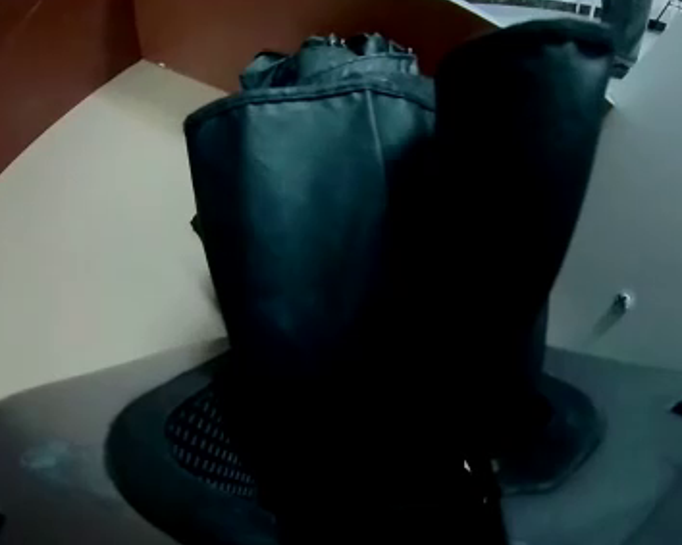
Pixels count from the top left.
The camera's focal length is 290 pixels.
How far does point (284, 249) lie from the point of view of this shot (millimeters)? 77 millimetres
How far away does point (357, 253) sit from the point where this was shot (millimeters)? 79 millimetres
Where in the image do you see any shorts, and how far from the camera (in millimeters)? I can't spot any shorts.
